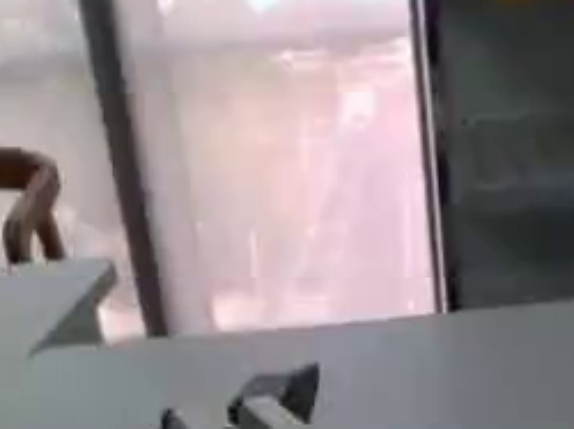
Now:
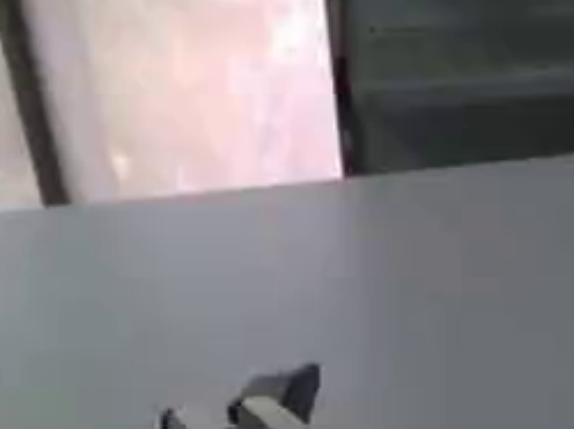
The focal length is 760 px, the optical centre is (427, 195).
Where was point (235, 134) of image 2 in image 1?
[323, 221]
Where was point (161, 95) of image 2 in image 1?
[254, 182]
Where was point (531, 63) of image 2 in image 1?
out of view
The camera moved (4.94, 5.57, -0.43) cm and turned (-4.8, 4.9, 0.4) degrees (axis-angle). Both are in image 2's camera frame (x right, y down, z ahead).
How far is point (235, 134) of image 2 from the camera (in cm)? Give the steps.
Same point in image 1: (323, 221)
Lens distortion: small
Corrected for the turn = (323, 221) rotated by (4.8, -4.9, -0.4) degrees = (256, 158)
Parallax in y = 158 - 134 = 24 px
Pixels from centre = 158 - 195 = -37 px
Depth = (focal length × move down - pixels from centre × move ahead) / parallax = (760 × 5.57 - (-37) × (-0.43)) / 24 = (4233.2 - 15.91) / 24 = 4217.29 / 24 = 175.7 cm
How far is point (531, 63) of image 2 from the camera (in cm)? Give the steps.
Same point in image 1: out of view, so can't triangulate
Depth ≈ 122.6 cm
